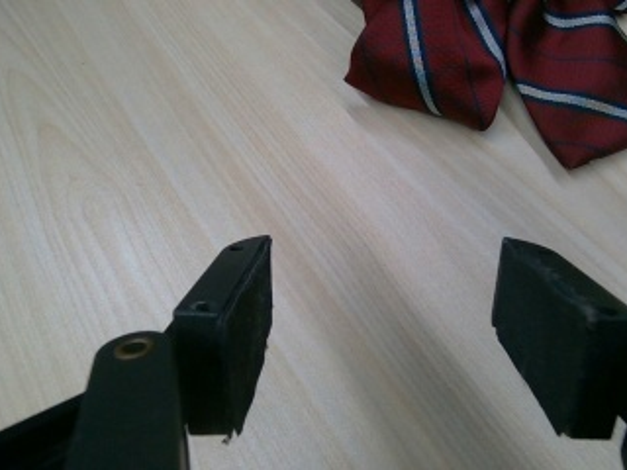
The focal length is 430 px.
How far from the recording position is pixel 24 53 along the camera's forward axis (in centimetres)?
23.2

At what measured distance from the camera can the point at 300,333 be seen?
0.162m

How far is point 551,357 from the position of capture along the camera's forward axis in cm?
7.7

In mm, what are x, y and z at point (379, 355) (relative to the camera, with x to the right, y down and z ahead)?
(24, 44, 155)

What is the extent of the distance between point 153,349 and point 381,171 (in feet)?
0.427

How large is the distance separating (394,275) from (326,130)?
0.236 feet

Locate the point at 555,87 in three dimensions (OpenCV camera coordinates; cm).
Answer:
(9.7, -6.0, 16.4)

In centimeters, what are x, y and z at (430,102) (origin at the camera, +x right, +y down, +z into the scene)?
(4.8, -5.4, 17.1)

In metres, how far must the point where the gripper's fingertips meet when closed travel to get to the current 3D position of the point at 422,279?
0.057

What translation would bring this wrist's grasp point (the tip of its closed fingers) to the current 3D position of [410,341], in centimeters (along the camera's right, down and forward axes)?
(1.9, 3.1, 4.3)

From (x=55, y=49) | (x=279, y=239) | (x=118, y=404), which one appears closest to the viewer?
(x=118, y=404)

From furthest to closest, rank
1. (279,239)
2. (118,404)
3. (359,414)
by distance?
(279,239) > (359,414) > (118,404)

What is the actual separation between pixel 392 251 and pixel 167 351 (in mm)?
113

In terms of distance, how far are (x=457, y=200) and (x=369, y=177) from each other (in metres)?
0.038

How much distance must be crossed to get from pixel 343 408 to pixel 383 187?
0.088m

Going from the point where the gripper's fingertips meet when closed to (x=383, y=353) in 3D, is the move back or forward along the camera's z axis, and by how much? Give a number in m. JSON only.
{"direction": "forward", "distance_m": 0.044}

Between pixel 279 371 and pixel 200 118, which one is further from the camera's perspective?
pixel 200 118

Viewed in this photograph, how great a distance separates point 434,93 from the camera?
166mm

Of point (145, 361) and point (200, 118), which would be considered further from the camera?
point (200, 118)

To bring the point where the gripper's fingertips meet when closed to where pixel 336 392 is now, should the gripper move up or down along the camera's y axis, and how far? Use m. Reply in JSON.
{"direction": "down", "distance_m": 0.049}

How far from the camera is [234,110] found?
0.656 feet

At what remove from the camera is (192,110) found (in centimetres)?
20.3

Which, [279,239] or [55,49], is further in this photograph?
[55,49]

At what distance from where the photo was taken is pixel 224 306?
0.073 metres

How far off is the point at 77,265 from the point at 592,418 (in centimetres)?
18.9

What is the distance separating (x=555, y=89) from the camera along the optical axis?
0.164m

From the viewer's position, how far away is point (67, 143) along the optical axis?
20.8 centimetres
